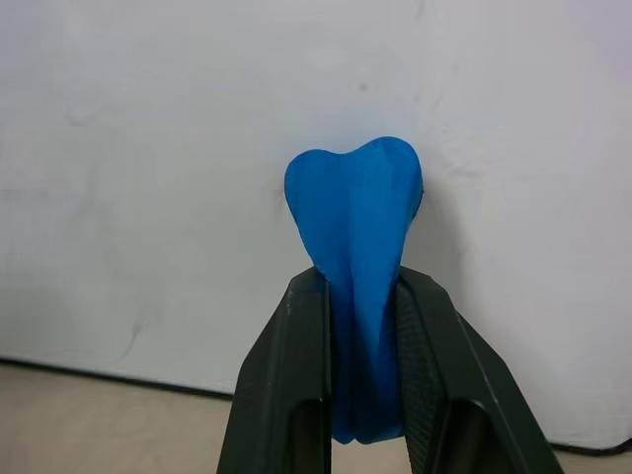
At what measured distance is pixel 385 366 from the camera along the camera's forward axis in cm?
8.0

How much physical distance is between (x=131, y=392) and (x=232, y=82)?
0.133 meters

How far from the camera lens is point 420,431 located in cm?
6.8

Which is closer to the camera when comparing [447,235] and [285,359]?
[285,359]

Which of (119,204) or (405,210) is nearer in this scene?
(405,210)

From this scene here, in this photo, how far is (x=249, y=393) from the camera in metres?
0.063

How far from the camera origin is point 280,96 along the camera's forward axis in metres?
0.110

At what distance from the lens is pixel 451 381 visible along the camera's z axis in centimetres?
6.0

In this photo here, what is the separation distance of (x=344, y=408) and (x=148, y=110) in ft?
0.332

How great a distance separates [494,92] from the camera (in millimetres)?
99

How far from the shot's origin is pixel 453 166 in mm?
108

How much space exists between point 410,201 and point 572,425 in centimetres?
9.7

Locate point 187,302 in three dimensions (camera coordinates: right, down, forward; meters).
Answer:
(-0.045, 0.024, 0.142)

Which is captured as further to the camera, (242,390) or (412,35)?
(412,35)

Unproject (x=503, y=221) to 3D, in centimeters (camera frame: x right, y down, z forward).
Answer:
(5.4, -0.4, 10.9)

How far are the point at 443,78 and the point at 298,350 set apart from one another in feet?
0.259

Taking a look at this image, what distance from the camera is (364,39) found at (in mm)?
101

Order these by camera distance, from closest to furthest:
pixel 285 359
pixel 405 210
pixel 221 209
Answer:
pixel 285 359, pixel 405 210, pixel 221 209

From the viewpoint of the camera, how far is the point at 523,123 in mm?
100

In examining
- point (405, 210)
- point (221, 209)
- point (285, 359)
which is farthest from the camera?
point (221, 209)

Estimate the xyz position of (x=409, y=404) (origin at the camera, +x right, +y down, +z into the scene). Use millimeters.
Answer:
(19, 32, 73)

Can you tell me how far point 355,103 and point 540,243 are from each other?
0.065 m

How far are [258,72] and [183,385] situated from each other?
12.6 centimetres
